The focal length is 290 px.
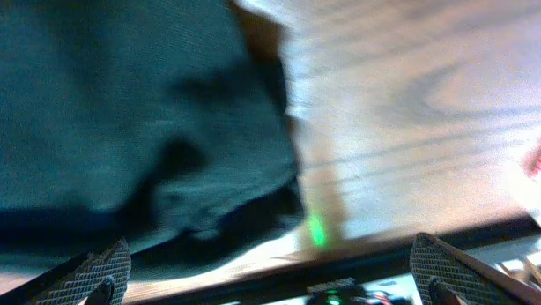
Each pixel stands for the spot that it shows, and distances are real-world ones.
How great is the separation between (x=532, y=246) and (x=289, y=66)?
0.316 m

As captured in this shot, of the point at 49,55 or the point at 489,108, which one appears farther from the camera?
the point at 489,108

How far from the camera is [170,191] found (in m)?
0.166

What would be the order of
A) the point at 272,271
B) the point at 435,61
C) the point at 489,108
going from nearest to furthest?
the point at 435,61, the point at 489,108, the point at 272,271

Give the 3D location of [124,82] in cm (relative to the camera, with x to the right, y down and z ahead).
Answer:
(-6.5, -3.1, 12.6)

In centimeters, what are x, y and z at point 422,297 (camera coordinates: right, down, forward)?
(4.7, 4.5, 8.8)

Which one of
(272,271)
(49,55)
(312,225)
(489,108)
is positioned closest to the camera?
(49,55)

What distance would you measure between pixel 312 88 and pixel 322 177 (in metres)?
0.073

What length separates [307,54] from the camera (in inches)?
5.11

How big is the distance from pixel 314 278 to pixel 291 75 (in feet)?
0.764

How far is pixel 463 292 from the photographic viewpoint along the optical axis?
2.73 inches

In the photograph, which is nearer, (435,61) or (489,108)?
(435,61)

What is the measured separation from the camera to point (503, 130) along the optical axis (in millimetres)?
181

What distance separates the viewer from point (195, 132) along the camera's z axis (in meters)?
0.145

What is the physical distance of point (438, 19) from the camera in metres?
0.125

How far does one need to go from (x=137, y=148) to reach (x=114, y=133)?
0.013 meters

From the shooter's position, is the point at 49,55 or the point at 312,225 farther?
the point at 312,225

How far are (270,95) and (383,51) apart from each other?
5.7 cm

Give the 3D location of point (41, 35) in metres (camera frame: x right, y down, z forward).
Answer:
(-0.088, -0.045, 0.108)

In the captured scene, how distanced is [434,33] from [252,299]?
0.286 m

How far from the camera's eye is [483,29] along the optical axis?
0.130 meters

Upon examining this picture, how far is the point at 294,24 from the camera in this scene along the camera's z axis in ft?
0.391

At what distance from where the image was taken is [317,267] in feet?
0.984
